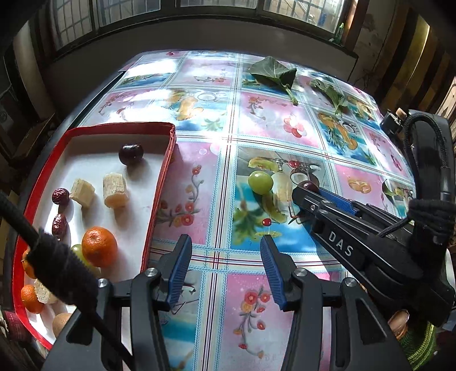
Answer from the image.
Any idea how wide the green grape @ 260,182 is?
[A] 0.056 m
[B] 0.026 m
B
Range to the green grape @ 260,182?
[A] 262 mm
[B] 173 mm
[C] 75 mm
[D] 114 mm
B
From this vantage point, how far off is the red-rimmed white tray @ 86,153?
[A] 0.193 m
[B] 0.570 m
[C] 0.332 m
A
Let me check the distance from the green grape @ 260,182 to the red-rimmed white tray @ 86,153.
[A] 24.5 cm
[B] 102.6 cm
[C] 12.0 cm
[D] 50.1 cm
A
